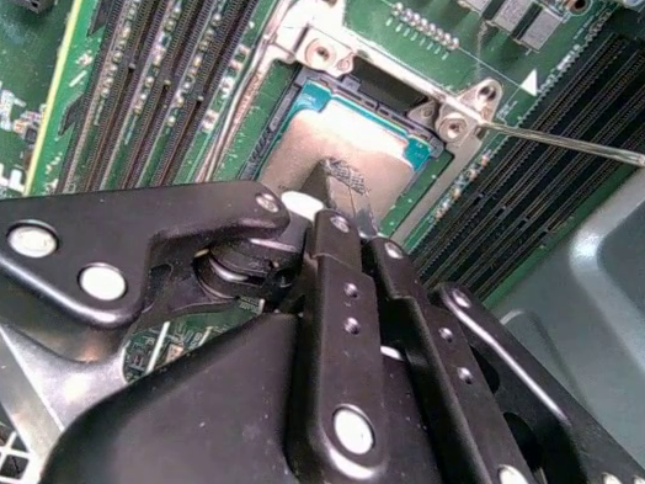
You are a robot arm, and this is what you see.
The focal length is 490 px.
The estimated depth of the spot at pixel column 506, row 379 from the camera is 10.7 centimeters.
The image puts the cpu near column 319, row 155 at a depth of 14.6 centimeters.
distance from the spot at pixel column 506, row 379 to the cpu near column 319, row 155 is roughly 7.9 centimeters
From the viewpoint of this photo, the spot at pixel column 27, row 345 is 6.6 centimeters away.
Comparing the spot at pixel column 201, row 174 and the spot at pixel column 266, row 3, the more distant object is the spot at pixel column 201, row 174.
